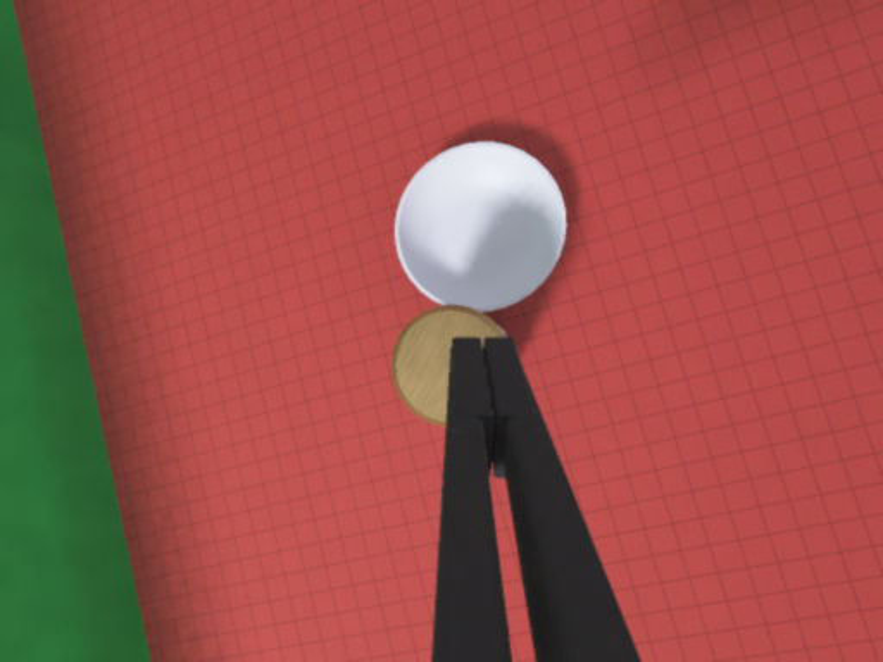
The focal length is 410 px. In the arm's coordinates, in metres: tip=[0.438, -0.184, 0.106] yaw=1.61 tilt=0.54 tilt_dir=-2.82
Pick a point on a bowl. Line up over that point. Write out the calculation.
Bowl: pixel (480, 226)
Where the gripper would land: (498, 354)
Offset right in the image ≈ -0.018 m
Offset up in the image ≈ 0.106 m
Image right, in the arm's axes = (cos(yaw), sin(yaw)) = (cos(1.61), sin(1.61)) = (-0.039, 0.999)
Image up, in the arm's axes = (-sin(yaw), cos(yaw)) = (-0.999, -0.039)
Move = offset right × image right + offset up × image up = -0.018 × (-0.039, 0.999) + 0.106 × (-0.999, -0.039) = (-0.105, -0.022) m
Goal = tip + move = (0.438, -0.184) + (-0.105, -0.022) = (0.333, -0.206) m
Distance to move = √((-0.105)² + (-0.022)²) = 0.107 m
Lined up before the move (within 0.02 m)? 0.107 ≥ 0.02, so no
